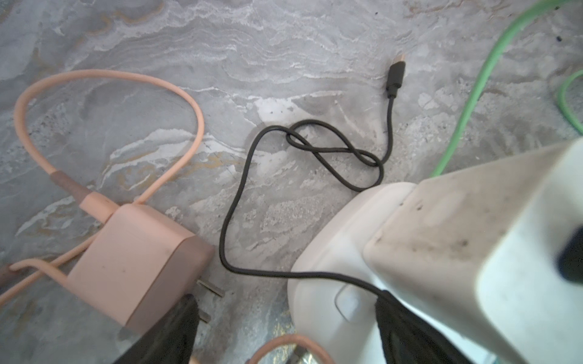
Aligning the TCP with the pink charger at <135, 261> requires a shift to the left.
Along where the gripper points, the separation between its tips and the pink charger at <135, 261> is 0.6 cm.
